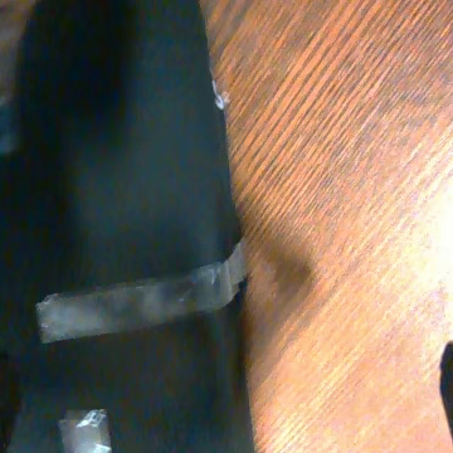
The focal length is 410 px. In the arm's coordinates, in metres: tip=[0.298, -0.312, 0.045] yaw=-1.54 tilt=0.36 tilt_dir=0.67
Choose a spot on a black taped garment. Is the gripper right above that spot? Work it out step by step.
Black taped garment: at (103, 190)
Where the gripper would land: (245, 302)
Offset right in the image: about -0.046 m
Offset up in the image: about 0.039 m
Image right, in the arm's axes = (cos(yaw), sin(yaw)) = (cos(-1.54), sin(-1.54)) = (0.031, -1.000)
Image up, in the arm's axes = (-sin(yaw), cos(yaw)) = (1.000, 0.031)
Move = offset right * image right + offset up * image up = -0.046 * (0.031, -1.000) + 0.039 * (1.000, 0.031) = (0.038, 0.047) m
New position = tip + move = (0.298, -0.312) + (0.038, 0.047) = (0.336, -0.265) m
Length of the move = sqrt(0.038^2 + 0.047^2) = 0.060 m
Lined up (within 0.02 m)? 0.060 >= 0.02, so no
